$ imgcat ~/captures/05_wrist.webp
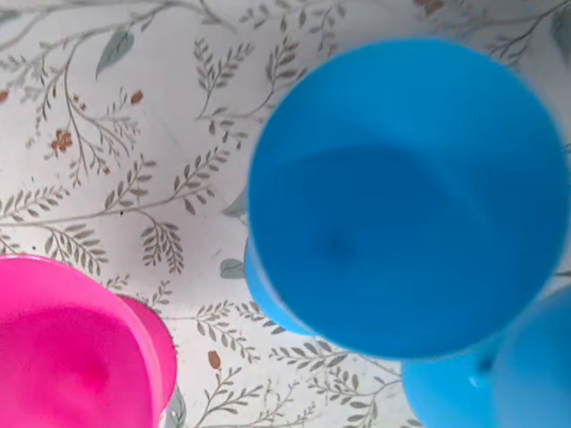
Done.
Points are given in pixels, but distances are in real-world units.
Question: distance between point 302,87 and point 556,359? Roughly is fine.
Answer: 10 cm

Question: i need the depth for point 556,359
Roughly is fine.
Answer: 18 cm

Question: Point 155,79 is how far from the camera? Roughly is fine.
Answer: 34 cm

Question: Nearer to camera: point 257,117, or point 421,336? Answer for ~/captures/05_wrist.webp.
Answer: point 421,336

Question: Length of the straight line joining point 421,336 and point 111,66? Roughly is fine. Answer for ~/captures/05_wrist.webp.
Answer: 24 cm

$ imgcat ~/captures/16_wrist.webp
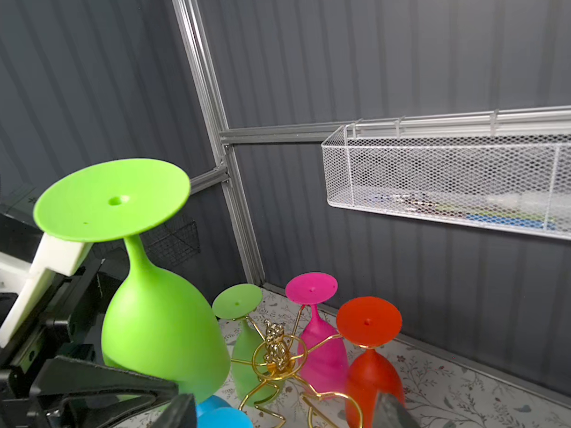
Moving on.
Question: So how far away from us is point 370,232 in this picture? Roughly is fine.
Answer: 72 cm

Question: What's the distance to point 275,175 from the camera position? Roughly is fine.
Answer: 85 cm

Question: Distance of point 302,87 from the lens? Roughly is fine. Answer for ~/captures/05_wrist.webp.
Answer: 17 cm

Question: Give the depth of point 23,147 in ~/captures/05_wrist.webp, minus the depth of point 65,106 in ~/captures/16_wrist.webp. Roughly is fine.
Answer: -33 cm

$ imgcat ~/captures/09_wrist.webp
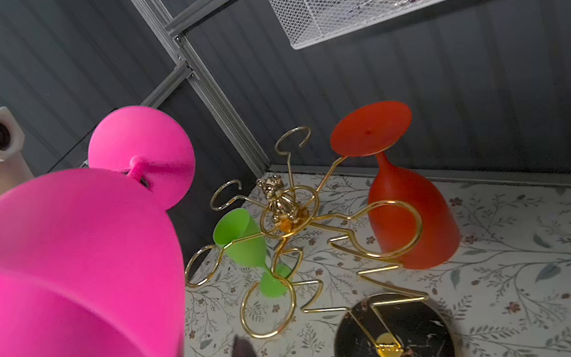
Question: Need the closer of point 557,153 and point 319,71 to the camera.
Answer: point 557,153

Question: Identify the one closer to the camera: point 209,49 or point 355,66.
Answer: point 355,66

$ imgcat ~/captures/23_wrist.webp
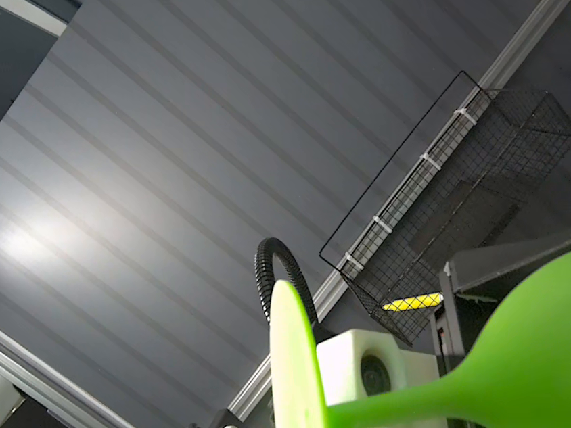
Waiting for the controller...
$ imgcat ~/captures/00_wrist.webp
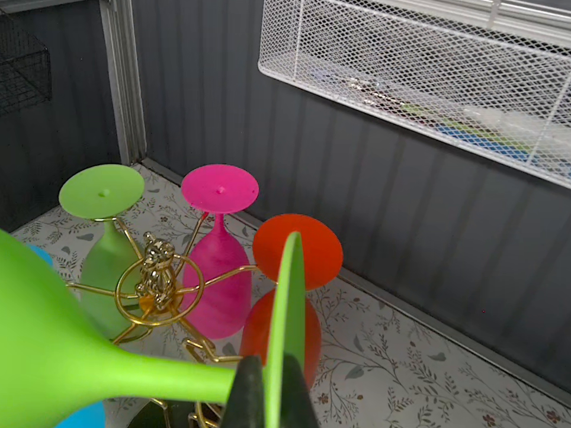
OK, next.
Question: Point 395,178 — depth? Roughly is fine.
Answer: 63 cm

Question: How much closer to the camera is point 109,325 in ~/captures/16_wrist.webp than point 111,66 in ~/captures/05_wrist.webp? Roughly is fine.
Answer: 13 cm

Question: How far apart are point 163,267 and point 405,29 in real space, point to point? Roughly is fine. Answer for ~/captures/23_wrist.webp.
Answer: 53 cm

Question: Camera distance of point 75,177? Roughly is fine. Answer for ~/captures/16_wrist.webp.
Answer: 17 cm

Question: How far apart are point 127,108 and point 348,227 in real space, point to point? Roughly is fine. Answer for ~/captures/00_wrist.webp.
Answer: 56 cm

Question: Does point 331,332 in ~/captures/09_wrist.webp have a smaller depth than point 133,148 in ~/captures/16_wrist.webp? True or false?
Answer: true

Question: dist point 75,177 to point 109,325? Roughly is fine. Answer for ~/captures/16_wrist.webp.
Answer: 9 cm

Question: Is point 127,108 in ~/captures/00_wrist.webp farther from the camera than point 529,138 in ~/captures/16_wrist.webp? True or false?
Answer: true

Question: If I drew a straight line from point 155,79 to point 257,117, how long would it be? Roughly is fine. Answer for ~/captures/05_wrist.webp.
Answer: 6 cm

